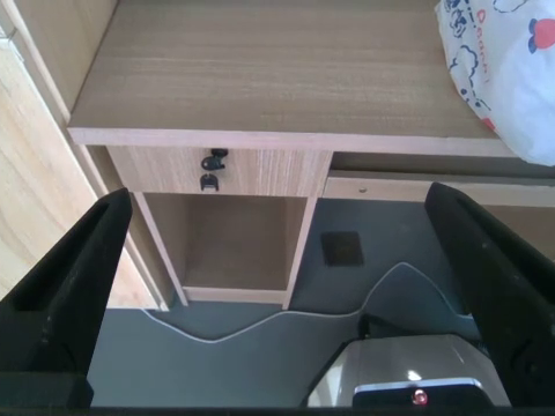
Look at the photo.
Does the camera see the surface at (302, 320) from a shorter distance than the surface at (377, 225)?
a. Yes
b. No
a
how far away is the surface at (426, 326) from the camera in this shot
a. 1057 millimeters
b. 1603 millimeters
a
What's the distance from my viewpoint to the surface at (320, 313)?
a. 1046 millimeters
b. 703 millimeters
a
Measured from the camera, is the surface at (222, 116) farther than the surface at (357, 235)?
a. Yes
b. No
b
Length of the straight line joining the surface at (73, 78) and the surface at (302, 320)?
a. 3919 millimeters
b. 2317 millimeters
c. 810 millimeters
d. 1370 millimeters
c
